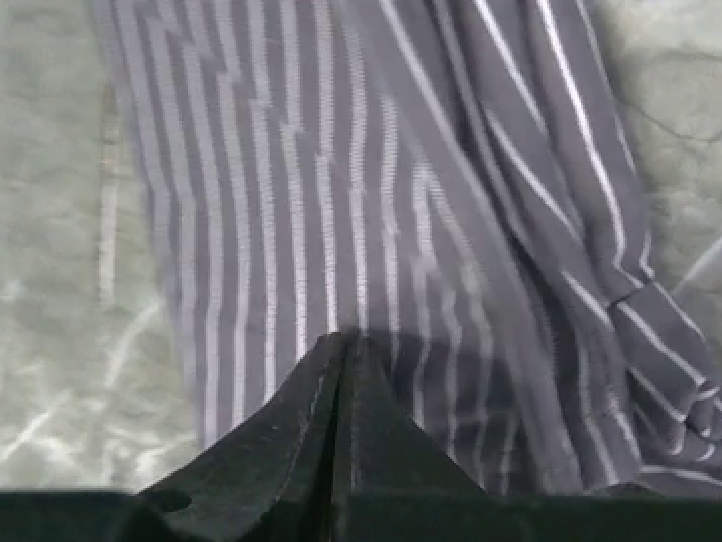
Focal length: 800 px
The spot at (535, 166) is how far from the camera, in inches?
approx. 5.1 in
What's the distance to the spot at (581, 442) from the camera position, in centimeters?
approx. 14.9 cm
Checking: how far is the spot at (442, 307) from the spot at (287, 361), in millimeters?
approx. 42 mm
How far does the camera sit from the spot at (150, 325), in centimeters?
approx. 19.7 cm
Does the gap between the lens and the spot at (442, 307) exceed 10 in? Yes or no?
no
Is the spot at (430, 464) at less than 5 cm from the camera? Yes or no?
no
